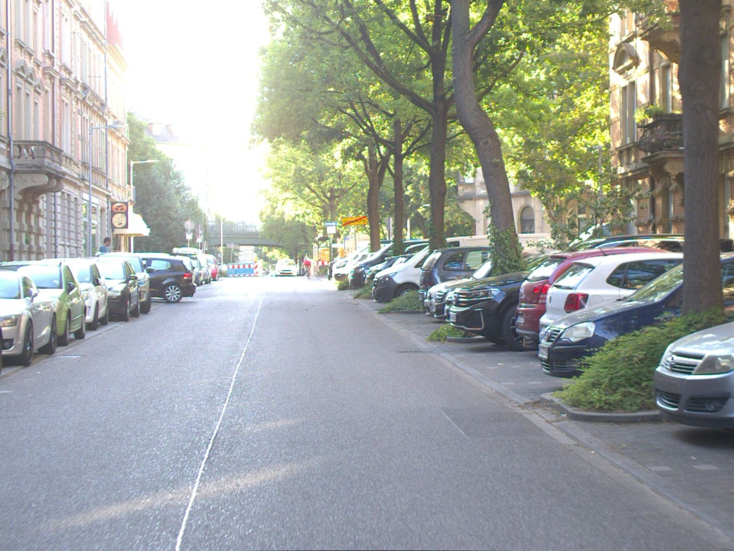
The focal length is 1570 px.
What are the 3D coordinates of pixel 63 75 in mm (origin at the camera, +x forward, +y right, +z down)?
(60984, -11786, -7699)

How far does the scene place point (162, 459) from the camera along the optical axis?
467 inches

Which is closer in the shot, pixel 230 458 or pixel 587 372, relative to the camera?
pixel 230 458

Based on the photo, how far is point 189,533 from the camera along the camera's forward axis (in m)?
8.66

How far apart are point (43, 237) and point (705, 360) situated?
149 ft

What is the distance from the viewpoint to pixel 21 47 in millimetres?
52090

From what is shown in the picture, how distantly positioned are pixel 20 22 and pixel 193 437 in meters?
41.1

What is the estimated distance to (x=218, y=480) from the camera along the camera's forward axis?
10679mm

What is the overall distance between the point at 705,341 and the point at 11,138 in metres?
33.7

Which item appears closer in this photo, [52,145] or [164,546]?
[164,546]

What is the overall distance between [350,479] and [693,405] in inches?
119

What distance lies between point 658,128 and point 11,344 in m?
26.2

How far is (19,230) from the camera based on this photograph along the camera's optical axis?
5191cm

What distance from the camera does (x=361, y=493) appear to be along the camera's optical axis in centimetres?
1022

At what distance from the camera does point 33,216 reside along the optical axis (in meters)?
54.1

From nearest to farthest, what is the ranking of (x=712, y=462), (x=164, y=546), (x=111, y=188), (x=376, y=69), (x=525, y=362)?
(x=164, y=546) → (x=712, y=462) → (x=525, y=362) → (x=376, y=69) → (x=111, y=188)

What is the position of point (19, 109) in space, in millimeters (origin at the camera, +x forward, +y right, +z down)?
(51805, -11440, -5436)

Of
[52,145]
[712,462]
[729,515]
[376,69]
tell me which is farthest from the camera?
[52,145]

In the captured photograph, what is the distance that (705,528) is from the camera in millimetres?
8903

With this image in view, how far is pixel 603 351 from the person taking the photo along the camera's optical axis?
53.6 feet

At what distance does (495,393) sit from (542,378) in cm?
201

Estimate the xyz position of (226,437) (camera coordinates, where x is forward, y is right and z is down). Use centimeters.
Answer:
(1314, -117, 134)

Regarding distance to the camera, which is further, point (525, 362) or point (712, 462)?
point (525, 362)
